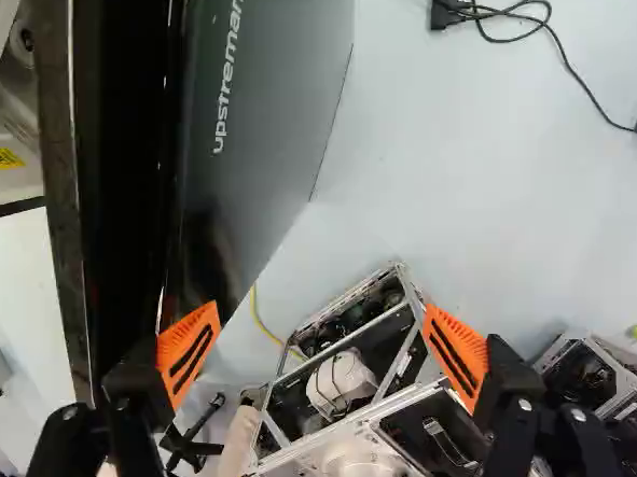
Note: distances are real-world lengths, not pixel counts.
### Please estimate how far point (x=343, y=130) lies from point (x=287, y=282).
Best guess: 23.0 inches.

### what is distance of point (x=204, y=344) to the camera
6.2 inches.

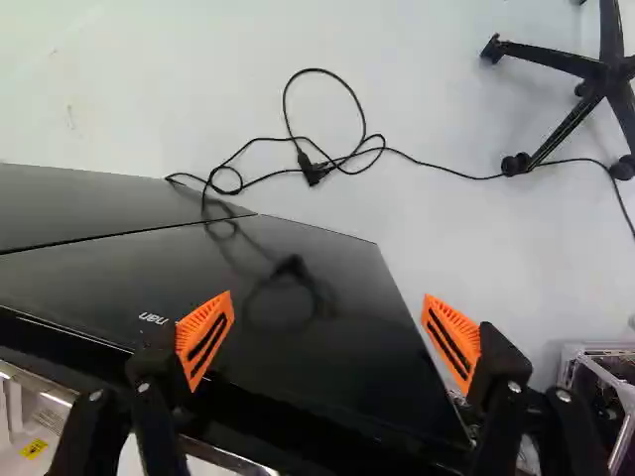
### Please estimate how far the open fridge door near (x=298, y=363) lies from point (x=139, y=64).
Best guess: 49.7 inches.

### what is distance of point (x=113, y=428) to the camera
4.0 inches.

